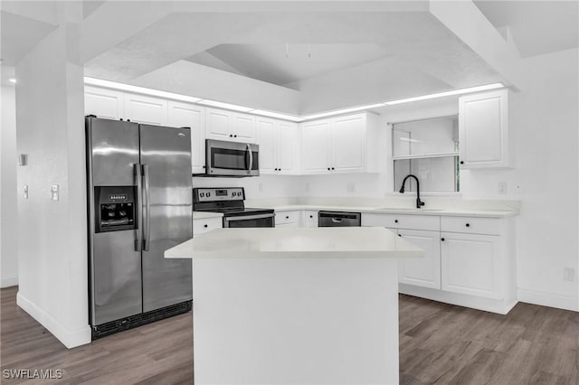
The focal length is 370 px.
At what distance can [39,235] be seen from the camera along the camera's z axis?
3.33 meters

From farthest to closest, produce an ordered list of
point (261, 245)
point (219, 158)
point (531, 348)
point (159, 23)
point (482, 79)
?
point (219, 158) > point (482, 79) > point (531, 348) > point (159, 23) > point (261, 245)

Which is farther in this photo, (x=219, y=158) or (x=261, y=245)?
(x=219, y=158)

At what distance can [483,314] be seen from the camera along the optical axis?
342cm

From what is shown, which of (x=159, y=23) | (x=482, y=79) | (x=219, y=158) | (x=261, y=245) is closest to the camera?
(x=261, y=245)

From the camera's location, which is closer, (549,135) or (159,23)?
(159,23)

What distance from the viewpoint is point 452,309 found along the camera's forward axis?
3.55 metres

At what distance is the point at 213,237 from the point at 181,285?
5.62 feet

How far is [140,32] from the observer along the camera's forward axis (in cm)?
228

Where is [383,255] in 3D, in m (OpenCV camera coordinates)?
(0.40, 0.27, 1.57)

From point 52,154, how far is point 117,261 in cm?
102

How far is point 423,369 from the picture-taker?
2.40 metres

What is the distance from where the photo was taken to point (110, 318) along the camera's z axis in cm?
301

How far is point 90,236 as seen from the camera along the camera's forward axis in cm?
293

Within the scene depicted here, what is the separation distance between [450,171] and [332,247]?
3158 millimetres

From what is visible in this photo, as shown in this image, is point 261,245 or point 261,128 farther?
point 261,128

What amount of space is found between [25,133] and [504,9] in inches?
174

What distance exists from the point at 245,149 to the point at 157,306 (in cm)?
202

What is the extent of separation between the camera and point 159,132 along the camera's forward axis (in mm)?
3330

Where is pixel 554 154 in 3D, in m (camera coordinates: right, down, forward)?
(2.56, -0.37, 3.60)

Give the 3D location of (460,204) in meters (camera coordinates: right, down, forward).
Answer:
(1.91, 0.14, 4.14)

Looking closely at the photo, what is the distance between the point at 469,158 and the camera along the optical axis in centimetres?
374

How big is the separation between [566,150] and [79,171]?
4313 mm
